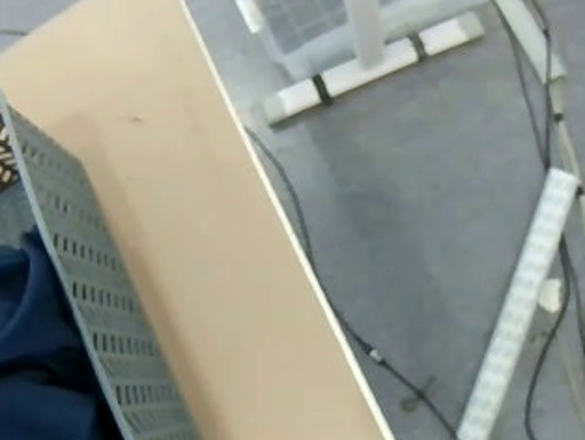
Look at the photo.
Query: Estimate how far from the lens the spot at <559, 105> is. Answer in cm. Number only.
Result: 135.4
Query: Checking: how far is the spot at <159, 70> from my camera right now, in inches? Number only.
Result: 21.4
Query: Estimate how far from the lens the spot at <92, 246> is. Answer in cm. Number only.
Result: 46.0
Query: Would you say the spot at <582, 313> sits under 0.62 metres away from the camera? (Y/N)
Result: N
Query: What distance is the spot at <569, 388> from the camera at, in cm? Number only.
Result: 123.2
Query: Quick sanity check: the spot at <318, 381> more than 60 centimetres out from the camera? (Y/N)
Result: N
